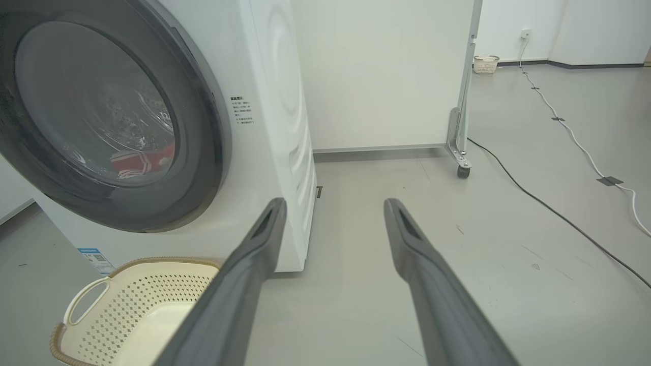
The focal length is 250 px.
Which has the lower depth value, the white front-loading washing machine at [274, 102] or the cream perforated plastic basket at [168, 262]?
The white front-loading washing machine.

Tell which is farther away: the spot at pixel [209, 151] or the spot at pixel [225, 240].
The spot at pixel [225, 240].

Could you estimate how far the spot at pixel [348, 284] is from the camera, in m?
Approximately 0.606 m.

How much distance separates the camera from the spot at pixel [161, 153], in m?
Approximately 0.469 m.

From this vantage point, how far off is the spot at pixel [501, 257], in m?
Approximately 0.624 m.

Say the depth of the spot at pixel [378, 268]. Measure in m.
Approximately 0.638 m.

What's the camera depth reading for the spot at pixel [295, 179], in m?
Approximately 0.585 m.

